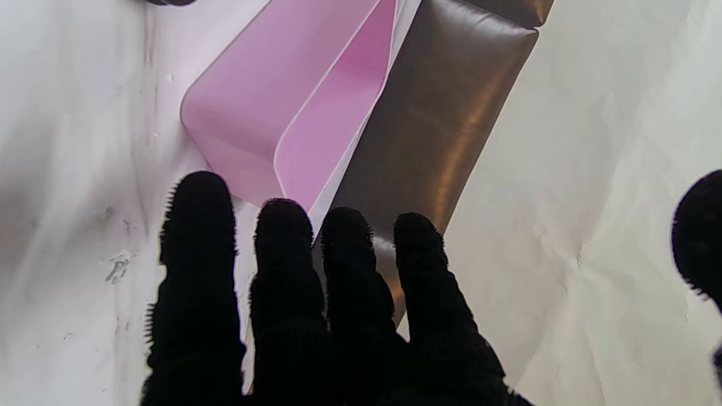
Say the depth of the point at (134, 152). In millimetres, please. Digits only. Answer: 189
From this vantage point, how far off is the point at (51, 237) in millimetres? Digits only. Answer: 168
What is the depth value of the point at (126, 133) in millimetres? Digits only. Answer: 180
